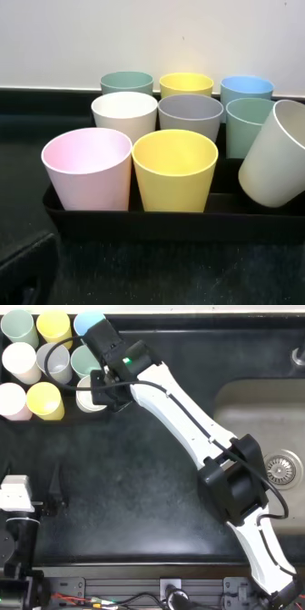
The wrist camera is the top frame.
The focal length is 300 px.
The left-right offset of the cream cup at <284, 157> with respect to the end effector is 2.9 in right.
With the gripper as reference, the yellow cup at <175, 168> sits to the left.
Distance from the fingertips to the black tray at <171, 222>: 6.5 in.
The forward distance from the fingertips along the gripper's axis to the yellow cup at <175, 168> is 7.7 in.
